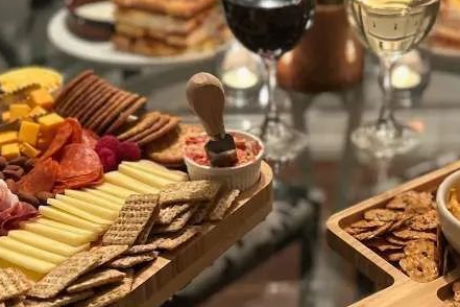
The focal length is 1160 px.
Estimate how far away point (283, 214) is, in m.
0.956
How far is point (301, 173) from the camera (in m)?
1.019
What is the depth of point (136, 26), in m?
1.159
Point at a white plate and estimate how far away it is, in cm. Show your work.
Location: (110, 51)
Endpoints: (46, 34), (215, 55)
Size in pixels = √((215 − 46)² + (55 − 34)²) = 170 px
Real size ≈ 17.2 cm
Distance from the camera = focal length × real size ÷ size in pixels = 1160 × 17.2 ÷ 170 = 117.4 cm
